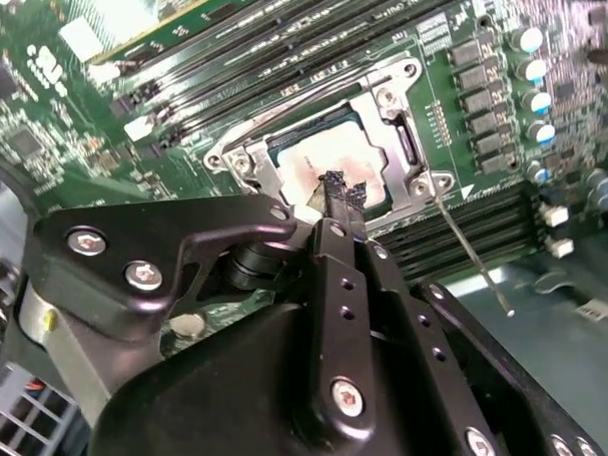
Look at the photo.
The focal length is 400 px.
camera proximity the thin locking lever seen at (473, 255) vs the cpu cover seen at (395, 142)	The cpu cover.
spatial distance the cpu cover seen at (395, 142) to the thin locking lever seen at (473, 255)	8 cm.
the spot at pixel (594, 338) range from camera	17 cm.
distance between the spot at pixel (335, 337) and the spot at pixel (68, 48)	16 cm.
